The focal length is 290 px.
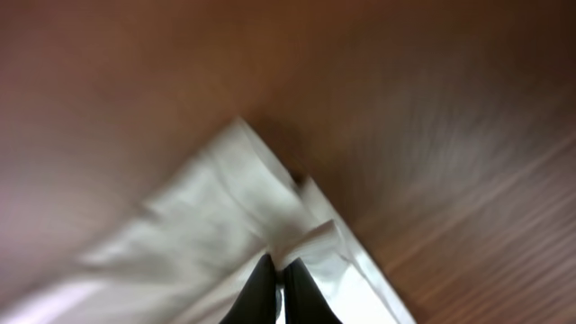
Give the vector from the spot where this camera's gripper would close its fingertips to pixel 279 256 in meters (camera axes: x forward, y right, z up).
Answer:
(0.066, -0.003, -0.018)

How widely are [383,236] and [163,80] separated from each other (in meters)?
0.142

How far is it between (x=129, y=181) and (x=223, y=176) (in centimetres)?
4.8

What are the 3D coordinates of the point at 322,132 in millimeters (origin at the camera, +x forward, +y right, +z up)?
(149, 19, 14)

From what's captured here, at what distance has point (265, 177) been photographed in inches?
5.91

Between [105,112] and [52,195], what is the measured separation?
52 mm

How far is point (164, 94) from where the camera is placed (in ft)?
0.456

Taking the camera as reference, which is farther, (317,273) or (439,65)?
(317,273)

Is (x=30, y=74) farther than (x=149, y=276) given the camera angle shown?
No

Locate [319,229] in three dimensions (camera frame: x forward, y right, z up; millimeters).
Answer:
(160, 18, -37)

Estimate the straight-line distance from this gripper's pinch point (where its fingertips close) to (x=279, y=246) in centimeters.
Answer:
6.7

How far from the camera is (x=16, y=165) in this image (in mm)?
142

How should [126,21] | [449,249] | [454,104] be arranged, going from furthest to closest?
1. [449,249]
2. [454,104]
3. [126,21]

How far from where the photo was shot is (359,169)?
0.509 feet

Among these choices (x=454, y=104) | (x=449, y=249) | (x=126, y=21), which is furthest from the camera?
(x=449, y=249)

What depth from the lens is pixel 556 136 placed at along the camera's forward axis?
16.0 centimetres

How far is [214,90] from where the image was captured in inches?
5.52

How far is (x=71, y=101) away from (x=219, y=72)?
0.071 m

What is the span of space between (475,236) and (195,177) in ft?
0.536

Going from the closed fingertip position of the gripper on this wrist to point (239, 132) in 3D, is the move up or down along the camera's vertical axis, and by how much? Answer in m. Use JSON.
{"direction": "up", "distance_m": 0.049}

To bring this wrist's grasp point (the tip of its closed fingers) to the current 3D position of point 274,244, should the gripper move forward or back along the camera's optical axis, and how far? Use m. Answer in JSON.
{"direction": "forward", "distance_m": 0.065}

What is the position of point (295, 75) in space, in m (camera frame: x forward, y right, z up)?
(0.141, 0.005, 0.042)

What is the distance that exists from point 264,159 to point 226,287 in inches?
3.02

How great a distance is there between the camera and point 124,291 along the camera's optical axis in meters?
0.160

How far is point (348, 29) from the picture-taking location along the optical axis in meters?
0.138

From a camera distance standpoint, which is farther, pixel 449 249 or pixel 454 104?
pixel 449 249

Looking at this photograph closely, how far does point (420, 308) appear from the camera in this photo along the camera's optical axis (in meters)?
0.180
